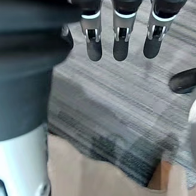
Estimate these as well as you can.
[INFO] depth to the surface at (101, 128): 24.8 inches
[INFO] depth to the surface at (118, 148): 23.9 inches
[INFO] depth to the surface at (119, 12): 5.5 inches
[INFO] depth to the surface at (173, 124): 22.3 inches
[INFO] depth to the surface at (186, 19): 23.5 inches
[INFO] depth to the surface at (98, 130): 25.0 inches
